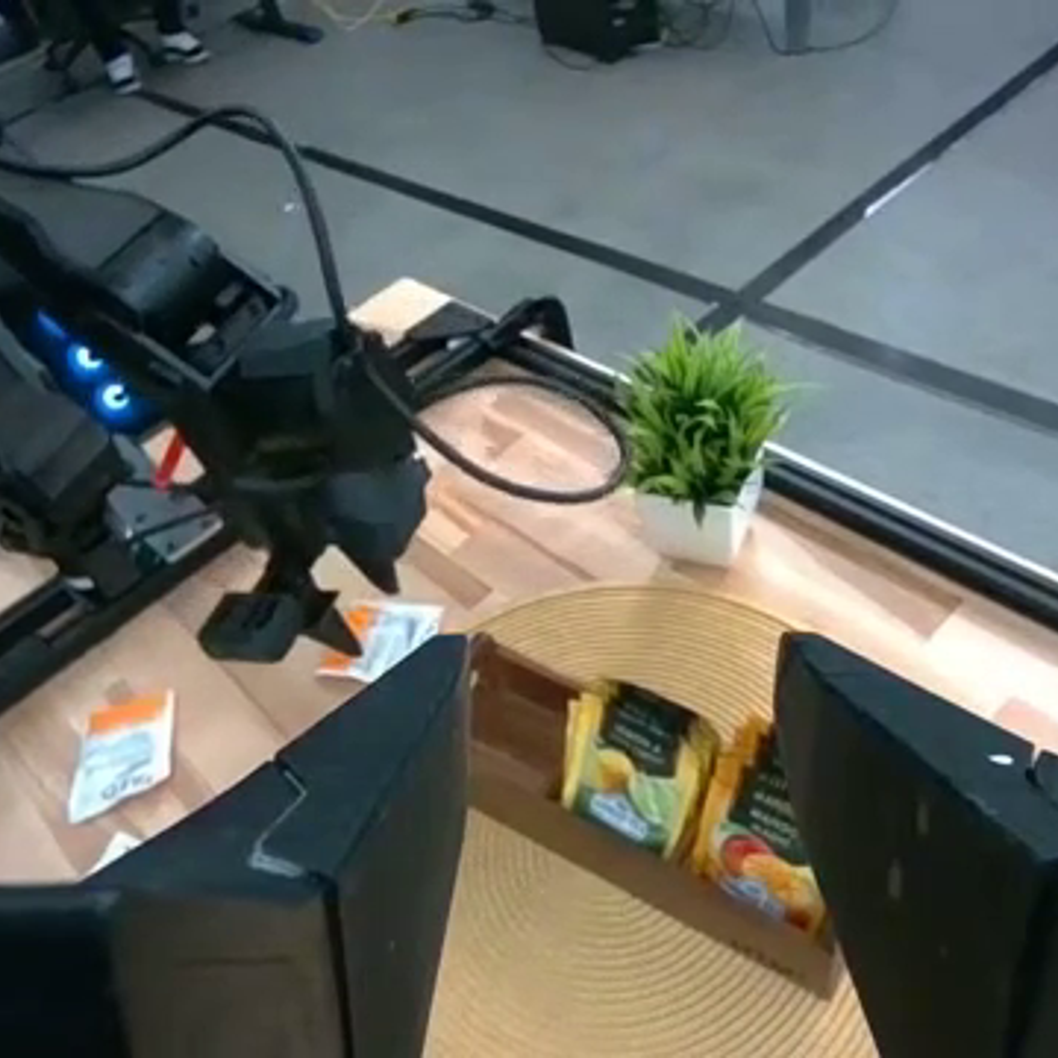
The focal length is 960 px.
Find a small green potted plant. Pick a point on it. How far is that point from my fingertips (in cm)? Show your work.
Where the fingertips would meet: pixel (643, 682), depth ~ 10.9 cm
Small green potted plant: pixel (703, 395), depth ~ 56.0 cm
Ahead = object depth - fingertip depth = 56.0 - 10.9 = 45.1 cm
Right of the fingertips ~ 7.9 cm
Down from the fingertips ~ -9.1 cm
Distance = sqrt(ahead**2 + right**2 + down**2) = sqrt(45.1**2 + 7.9**2 + (-9.1)**2) = 46.7 cm
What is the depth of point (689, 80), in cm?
325.8
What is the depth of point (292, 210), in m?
3.08
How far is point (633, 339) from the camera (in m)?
2.27
